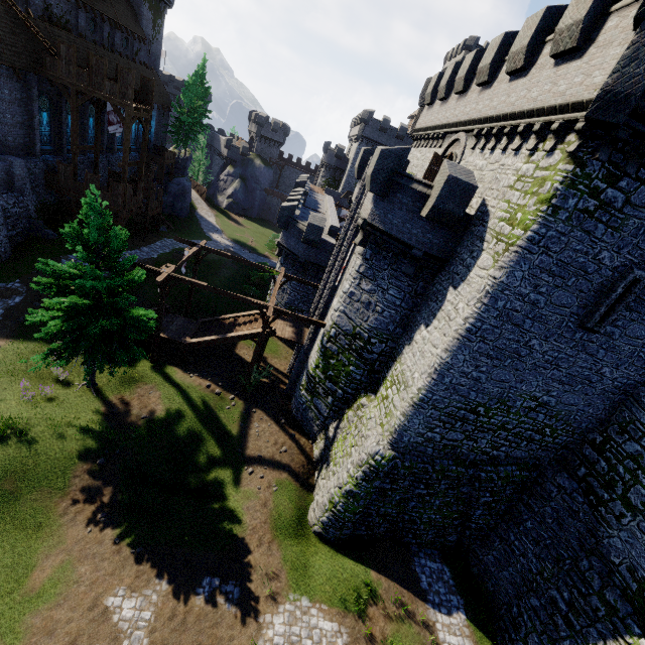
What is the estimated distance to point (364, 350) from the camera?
57.9ft

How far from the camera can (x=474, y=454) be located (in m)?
15.2

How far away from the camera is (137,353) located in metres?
16.7

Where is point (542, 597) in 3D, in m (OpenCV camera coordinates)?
(9.32, 11.63, 13.66)

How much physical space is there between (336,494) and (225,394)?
9.71 metres

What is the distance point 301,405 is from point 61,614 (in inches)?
536

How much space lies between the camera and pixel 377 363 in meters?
17.9

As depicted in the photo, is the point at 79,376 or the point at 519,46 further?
the point at 79,376

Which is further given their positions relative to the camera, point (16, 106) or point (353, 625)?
point (16, 106)

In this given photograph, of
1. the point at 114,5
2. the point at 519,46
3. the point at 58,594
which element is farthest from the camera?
the point at 114,5

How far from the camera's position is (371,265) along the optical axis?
1656cm

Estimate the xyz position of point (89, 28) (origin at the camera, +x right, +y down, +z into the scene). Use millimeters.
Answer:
(-22415, -28225, 30984)

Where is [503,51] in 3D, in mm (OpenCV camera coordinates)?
(8177, -12232, 14578)

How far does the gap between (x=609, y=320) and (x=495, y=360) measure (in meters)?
3.95

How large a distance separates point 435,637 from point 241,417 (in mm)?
13786

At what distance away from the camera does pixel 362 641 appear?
12859 mm

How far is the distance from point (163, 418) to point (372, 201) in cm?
1619

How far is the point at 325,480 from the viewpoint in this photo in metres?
17.5

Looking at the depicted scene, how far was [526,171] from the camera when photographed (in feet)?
36.9

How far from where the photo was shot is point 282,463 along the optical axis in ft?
60.8

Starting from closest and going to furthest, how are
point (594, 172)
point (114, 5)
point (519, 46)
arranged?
point (594, 172) < point (519, 46) < point (114, 5)

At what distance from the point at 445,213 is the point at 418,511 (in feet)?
46.2

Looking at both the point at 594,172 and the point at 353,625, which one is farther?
the point at 353,625
